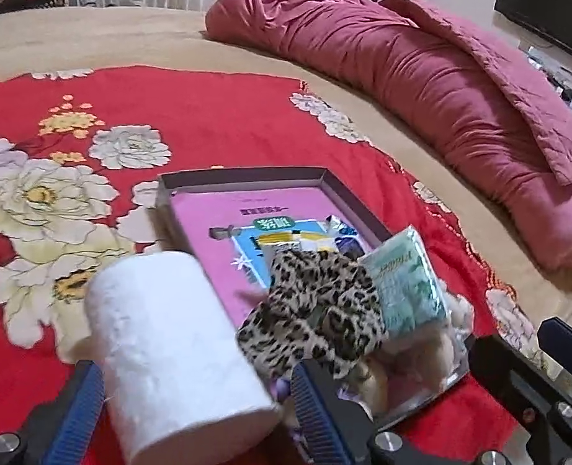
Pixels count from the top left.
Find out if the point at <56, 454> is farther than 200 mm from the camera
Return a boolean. False
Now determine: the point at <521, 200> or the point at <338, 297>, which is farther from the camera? The point at <521, 200>
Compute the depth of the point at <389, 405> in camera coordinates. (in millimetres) 278 mm
